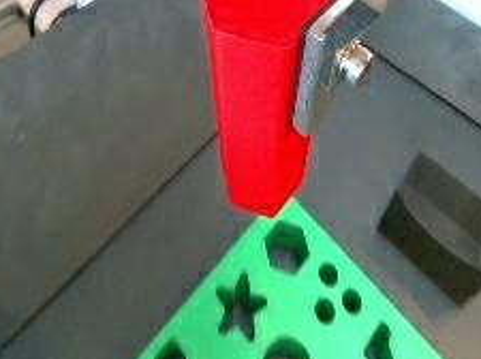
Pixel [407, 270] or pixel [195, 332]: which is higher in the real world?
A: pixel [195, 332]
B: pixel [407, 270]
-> A
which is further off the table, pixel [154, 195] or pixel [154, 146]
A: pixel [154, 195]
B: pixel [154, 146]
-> B
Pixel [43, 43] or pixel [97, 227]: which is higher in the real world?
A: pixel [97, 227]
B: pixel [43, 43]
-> B
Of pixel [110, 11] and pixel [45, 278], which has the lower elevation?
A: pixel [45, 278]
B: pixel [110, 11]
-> A
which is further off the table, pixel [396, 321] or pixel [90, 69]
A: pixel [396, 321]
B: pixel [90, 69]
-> B
